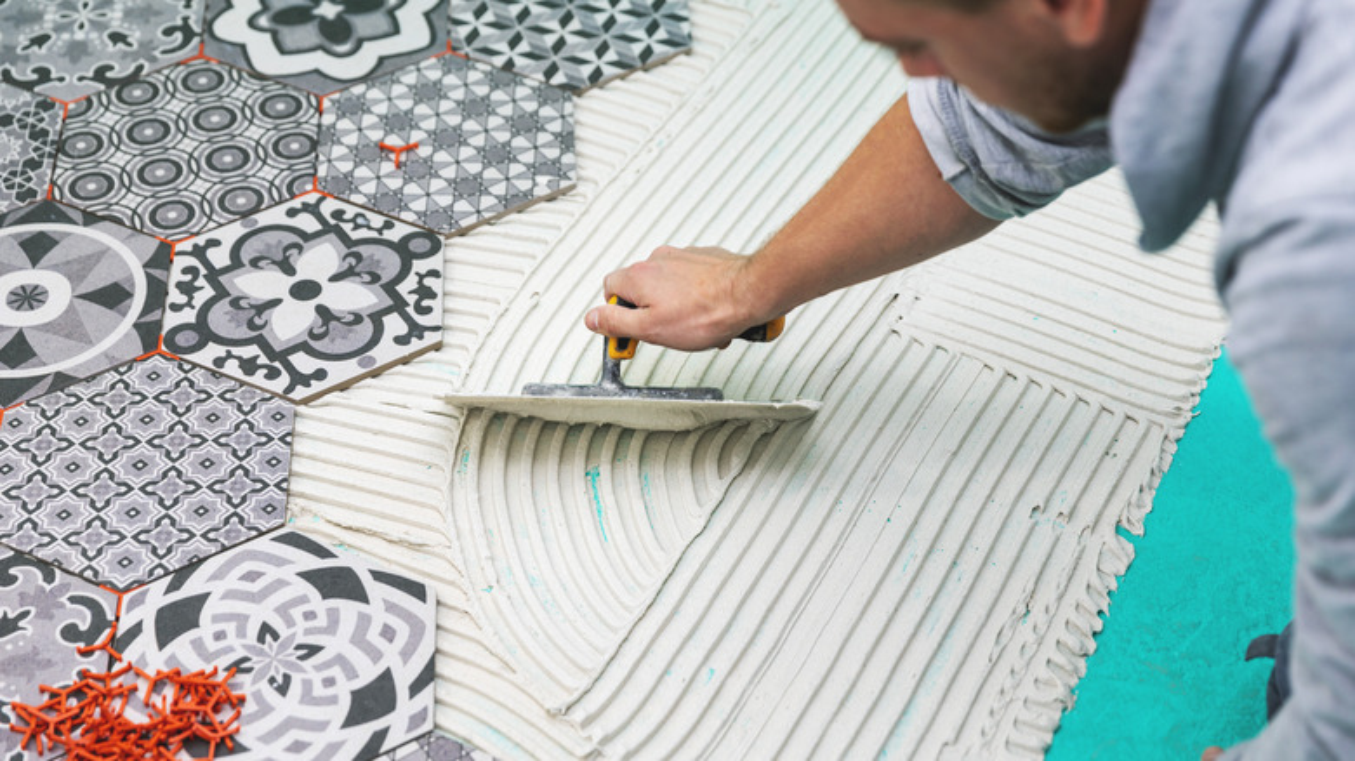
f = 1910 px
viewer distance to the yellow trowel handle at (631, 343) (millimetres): 1383
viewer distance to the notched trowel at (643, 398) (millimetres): 1354
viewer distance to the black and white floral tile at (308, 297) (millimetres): 1488
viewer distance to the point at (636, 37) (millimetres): 1746
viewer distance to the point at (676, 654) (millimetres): 1296
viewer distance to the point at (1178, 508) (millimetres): 1415
